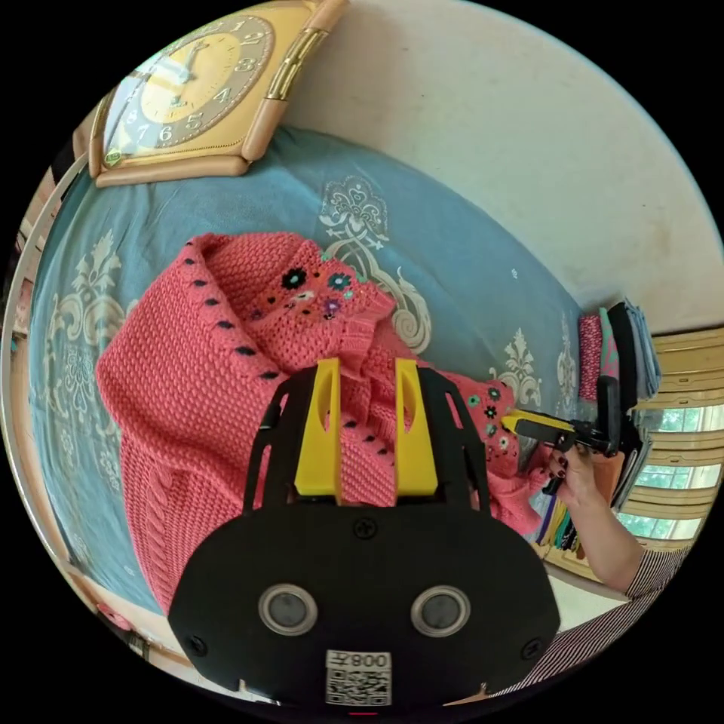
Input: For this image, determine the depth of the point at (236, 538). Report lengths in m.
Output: It's 0.040 metres away.
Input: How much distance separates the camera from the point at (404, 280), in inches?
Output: It's about 11.1 inches away.
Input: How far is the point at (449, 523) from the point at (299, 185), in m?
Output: Close to 0.392 metres.
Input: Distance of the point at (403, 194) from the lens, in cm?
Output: It's about 30.8 centimetres away.
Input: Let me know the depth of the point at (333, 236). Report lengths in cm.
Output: It's roughly 25.3 centimetres from the lens.
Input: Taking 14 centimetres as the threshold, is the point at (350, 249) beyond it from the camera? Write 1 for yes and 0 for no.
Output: 1
